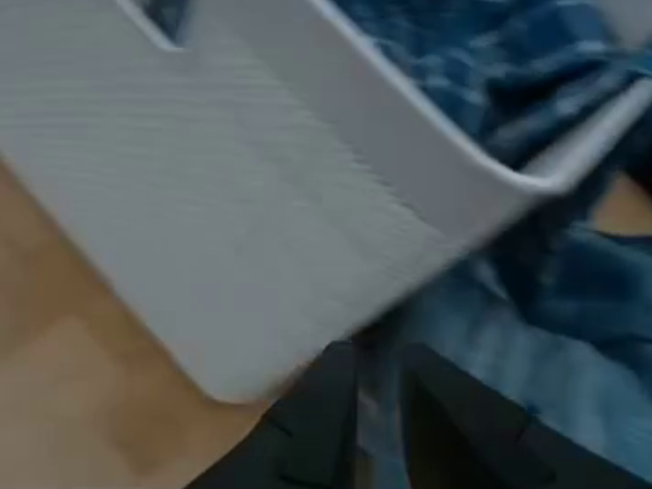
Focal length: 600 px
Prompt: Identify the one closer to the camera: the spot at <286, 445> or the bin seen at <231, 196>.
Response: the spot at <286, 445>

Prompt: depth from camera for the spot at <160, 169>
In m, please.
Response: 0.236 m

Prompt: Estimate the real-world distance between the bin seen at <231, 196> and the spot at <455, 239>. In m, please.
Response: 0.087 m

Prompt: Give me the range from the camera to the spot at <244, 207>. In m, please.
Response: 0.218 m

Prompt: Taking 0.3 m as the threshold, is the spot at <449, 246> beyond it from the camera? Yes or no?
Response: no

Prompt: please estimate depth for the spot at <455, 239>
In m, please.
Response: 0.171 m

